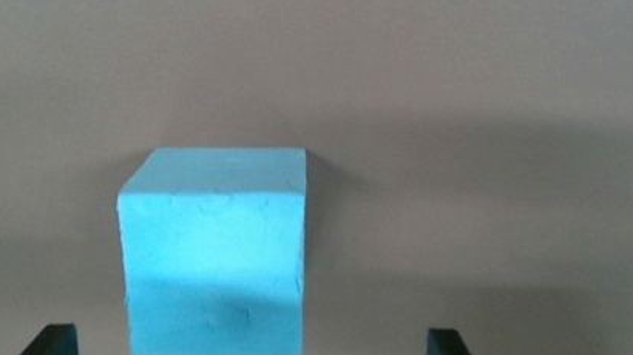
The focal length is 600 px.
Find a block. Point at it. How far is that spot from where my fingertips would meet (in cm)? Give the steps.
Where the fingertips would meet: at (257, 341), depth ~ 16.4 cm
Block: at (209, 215), depth ~ 18.0 cm
Forward = object depth - fingertip depth = 18.0 - 16.4 = 1.6 cm
Right of the fingertips ~ -1.6 cm
Down from the fingertips ~ -3.2 cm
Total distance = sqrt(forward**2 + right**2 + down**2) = sqrt(1.6**2 + (-1.6)**2 + (-3.2)**2) = 3.9 cm
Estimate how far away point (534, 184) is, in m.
0.249
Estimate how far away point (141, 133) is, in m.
0.245
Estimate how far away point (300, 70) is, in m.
0.239
